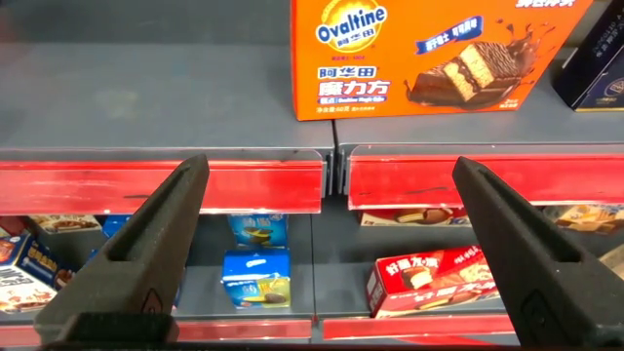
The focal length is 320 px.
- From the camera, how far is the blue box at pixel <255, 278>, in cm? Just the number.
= 44.8
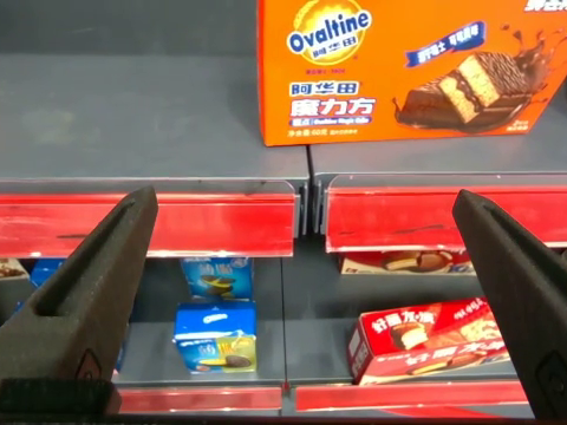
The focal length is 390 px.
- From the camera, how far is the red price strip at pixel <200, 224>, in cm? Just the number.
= 22.7
